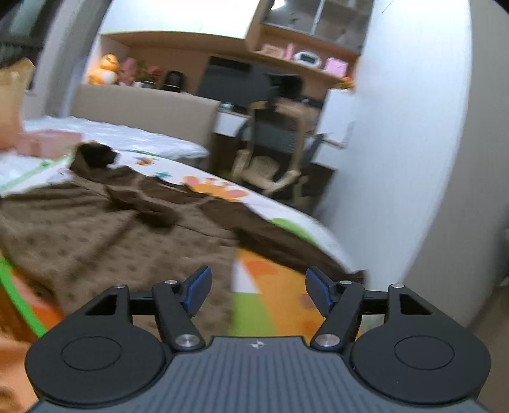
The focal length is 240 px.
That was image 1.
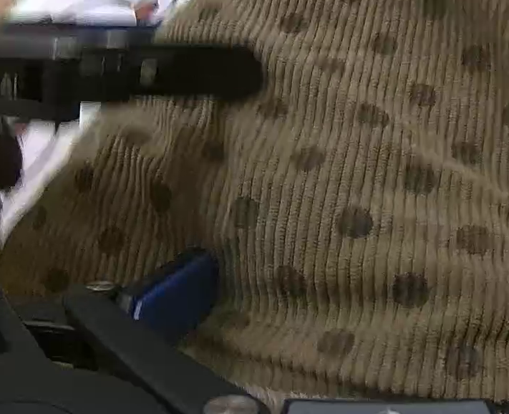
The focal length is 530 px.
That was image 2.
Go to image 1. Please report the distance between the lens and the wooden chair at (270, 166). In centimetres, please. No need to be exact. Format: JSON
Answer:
{"value_cm": 139}
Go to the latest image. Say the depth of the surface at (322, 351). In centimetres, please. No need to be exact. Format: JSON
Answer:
{"value_cm": 12}
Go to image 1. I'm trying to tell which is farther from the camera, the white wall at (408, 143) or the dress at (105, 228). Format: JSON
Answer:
{"value": "white wall"}
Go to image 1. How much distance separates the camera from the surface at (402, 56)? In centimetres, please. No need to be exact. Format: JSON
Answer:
{"value_cm": 81}
